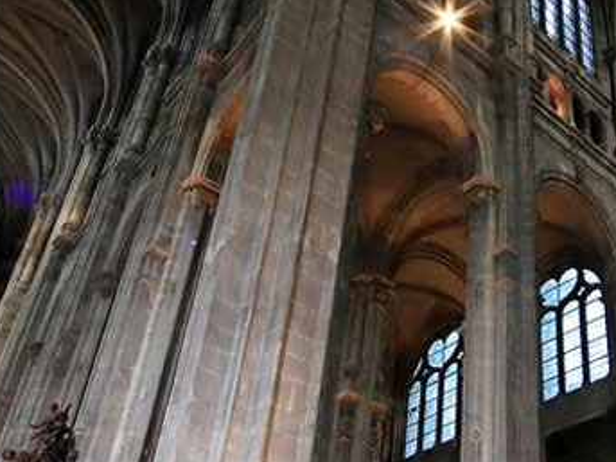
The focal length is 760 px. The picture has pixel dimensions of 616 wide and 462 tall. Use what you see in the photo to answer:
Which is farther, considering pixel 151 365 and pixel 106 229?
pixel 106 229

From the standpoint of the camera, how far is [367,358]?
15832mm

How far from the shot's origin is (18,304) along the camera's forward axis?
2054cm

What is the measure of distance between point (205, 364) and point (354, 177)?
11.3 ft

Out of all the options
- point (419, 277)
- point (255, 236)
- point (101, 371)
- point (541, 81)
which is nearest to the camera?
point (255, 236)

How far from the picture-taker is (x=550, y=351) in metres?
17.1

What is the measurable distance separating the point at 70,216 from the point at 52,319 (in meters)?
3.08

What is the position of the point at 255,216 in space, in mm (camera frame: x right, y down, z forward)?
(-539, -121, 9334)

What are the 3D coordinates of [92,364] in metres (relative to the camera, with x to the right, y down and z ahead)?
(-3.87, 2.56, 14.98)

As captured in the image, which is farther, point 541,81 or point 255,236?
point 541,81

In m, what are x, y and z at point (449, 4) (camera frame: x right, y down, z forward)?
(2.83, -4.29, 15.10)

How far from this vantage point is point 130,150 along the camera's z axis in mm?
18498

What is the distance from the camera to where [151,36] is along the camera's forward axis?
23.4m

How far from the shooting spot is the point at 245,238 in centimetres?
917

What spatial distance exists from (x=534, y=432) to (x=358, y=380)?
571cm

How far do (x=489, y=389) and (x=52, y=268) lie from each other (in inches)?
491

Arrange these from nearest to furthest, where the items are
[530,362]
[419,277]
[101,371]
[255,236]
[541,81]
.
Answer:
1. [255,236]
2. [530,362]
3. [101,371]
4. [541,81]
5. [419,277]

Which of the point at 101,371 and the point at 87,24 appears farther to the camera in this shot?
the point at 87,24

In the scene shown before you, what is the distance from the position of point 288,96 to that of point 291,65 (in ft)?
2.03

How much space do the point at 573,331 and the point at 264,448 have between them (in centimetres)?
1133

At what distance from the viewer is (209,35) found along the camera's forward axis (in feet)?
54.7

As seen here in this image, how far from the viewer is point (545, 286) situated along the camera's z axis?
59.7 ft

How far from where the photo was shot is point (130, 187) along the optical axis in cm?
1832
